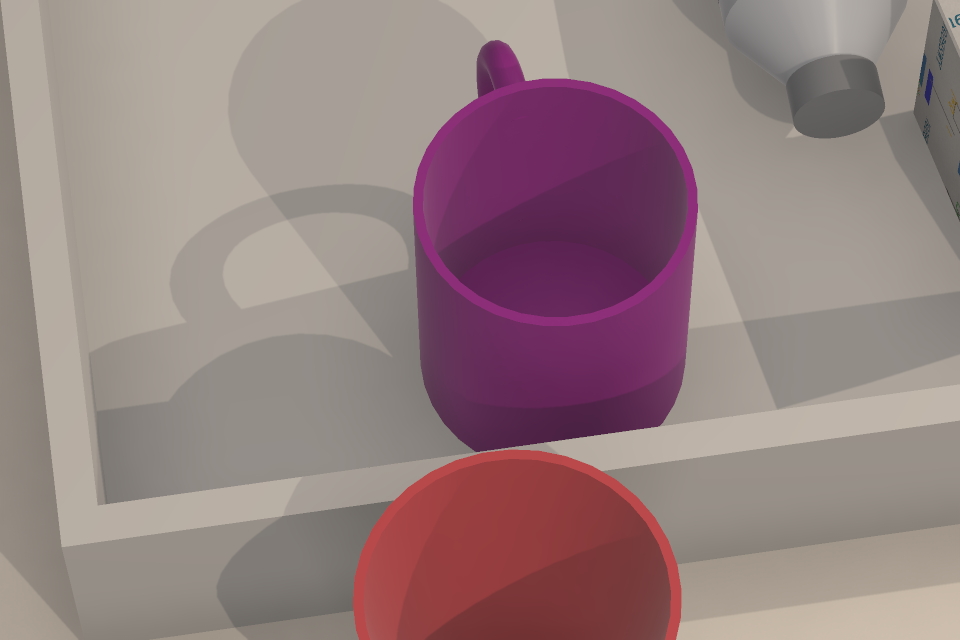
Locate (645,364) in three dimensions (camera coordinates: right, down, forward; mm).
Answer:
(50, 14, 1186)

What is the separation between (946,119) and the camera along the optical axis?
4.109 ft

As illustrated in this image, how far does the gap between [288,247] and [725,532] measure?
177 mm

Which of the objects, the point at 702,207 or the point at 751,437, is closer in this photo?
the point at 751,437

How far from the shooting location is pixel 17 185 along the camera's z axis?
1.285 m

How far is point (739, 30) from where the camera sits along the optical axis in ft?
4.156

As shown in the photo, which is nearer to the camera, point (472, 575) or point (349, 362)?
point (472, 575)

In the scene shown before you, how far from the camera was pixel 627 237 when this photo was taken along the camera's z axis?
1.246 m

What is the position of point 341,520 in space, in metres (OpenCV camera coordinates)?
(-0.041, 0.059, 1.154)

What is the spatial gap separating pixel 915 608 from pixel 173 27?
31.8 centimetres

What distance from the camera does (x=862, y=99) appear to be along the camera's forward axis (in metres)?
1.250

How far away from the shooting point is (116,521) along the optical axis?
114.5 centimetres

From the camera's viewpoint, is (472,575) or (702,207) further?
(702,207)

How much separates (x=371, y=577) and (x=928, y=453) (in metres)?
0.183

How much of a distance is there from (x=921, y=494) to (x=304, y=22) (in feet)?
0.888

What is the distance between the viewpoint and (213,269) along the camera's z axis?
1.266 m

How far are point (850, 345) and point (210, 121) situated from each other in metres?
0.224

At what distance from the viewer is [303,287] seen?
1.263 m

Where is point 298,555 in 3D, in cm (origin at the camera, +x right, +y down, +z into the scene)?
(-5.4, 7.0, 117.1)

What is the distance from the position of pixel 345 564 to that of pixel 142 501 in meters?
0.071

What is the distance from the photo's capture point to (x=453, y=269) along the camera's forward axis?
1.249 m
